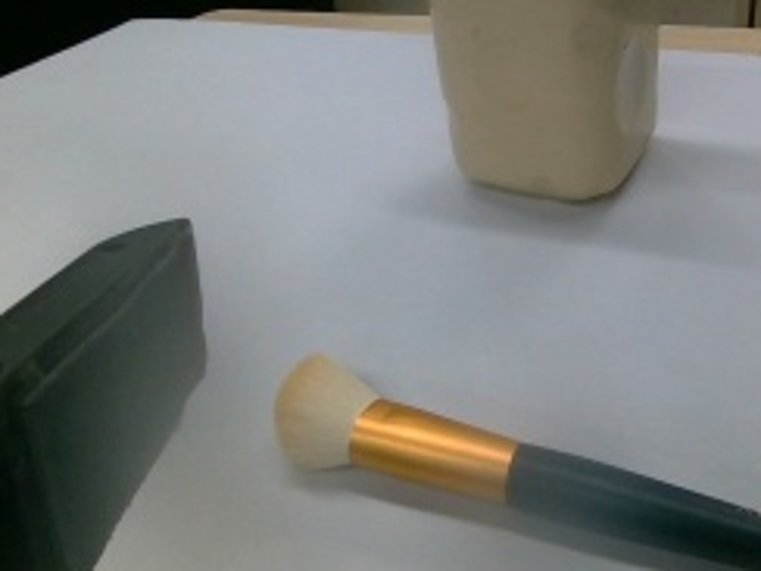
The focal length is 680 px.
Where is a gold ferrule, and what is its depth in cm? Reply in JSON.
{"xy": [416, 444], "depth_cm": 18.6}
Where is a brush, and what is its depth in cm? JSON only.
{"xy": [341, 425], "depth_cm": 19.2}
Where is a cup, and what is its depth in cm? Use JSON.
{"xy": [544, 7], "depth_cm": 24.9}
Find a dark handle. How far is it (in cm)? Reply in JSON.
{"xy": [566, 488], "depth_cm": 17.0}
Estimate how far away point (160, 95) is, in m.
0.486
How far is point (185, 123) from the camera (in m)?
0.435
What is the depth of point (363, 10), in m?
1.813
